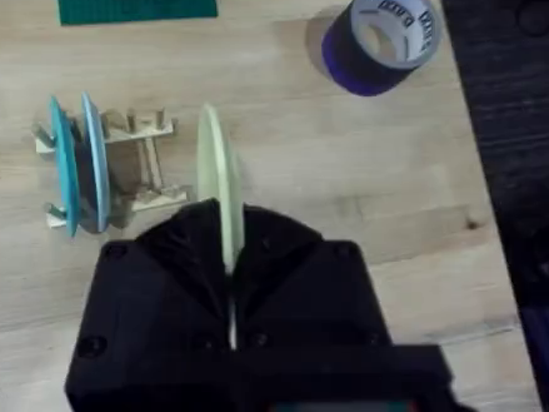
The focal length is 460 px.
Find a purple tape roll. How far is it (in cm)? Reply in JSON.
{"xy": [384, 34], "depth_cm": 51.3}
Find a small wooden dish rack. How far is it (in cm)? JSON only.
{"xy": [141, 132], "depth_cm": 43.8}
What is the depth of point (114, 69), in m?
0.460
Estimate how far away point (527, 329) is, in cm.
105.2
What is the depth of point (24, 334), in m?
0.404
